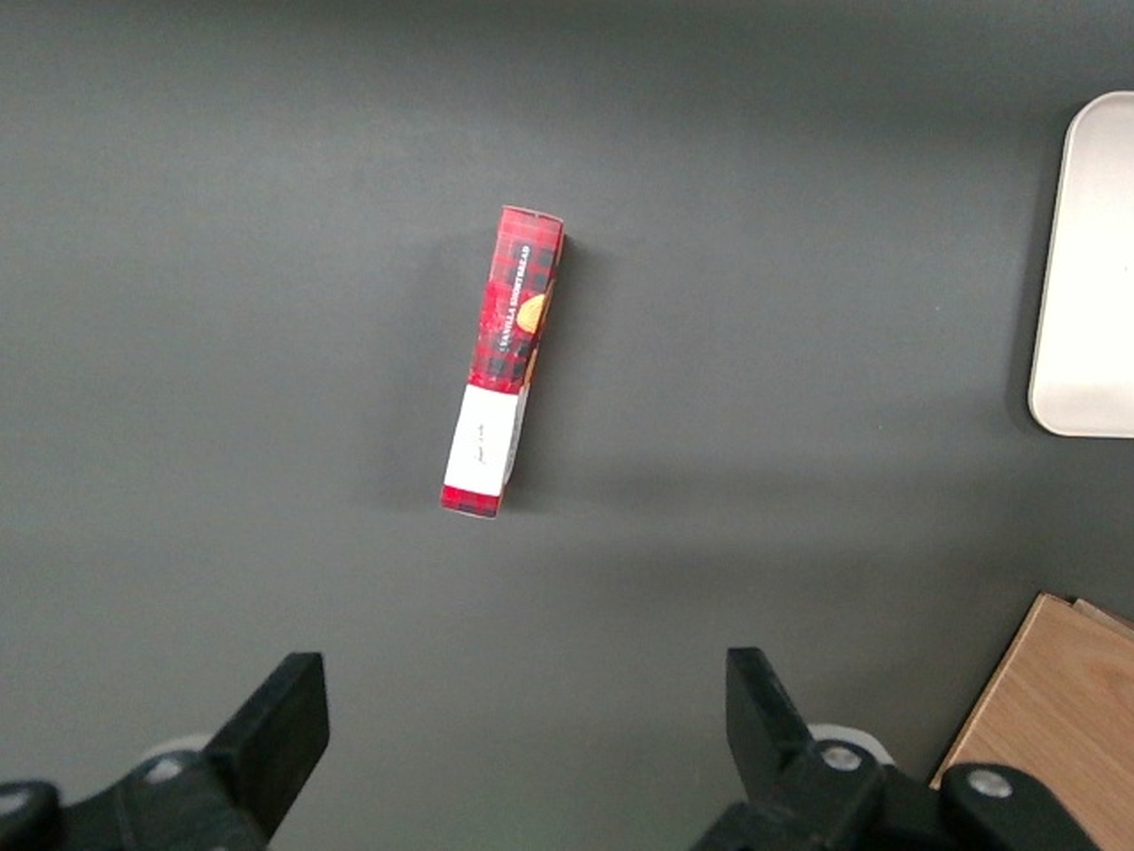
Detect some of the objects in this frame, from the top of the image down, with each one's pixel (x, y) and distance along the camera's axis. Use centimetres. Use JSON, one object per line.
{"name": "red plaid box", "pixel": [527, 254], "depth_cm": 43.7}
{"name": "white tray", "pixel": [1083, 376], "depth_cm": 55.2}

